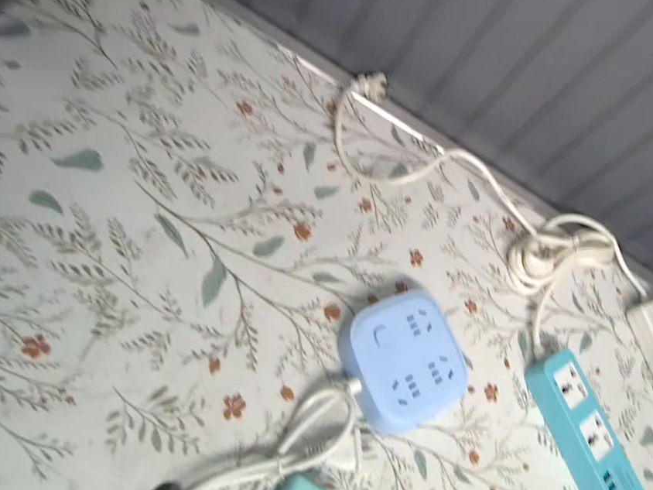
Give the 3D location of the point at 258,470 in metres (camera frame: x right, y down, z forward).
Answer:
(-0.042, 0.145, 0.391)

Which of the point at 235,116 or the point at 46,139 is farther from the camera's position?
the point at 235,116

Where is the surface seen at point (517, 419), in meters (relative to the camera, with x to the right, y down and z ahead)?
(0.187, 0.158, 0.487)

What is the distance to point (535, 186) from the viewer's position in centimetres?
65.0

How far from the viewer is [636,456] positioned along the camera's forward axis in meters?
0.518

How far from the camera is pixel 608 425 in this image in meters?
0.485

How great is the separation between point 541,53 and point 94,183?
42.7 cm

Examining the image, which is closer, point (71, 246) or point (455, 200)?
point (71, 246)

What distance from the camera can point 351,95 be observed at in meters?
0.581

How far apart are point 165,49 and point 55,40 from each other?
0.268 ft

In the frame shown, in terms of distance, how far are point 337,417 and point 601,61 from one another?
0.415 meters

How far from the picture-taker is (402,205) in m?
0.544

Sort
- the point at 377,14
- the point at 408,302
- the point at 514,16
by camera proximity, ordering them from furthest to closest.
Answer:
the point at 377,14, the point at 514,16, the point at 408,302

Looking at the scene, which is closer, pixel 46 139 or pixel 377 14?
pixel 46 139

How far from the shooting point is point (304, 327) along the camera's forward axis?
45.4cm

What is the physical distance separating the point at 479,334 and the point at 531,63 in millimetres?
277

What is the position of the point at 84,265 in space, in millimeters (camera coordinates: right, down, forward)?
(-163, 12, 419)

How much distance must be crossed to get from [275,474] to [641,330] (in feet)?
1.507

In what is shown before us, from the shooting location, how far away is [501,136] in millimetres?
610

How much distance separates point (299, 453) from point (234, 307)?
4.55 inches

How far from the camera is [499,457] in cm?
46.4

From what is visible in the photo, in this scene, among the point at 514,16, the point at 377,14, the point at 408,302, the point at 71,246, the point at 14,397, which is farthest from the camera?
the point at 377,14

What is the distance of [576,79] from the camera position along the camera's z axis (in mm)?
515
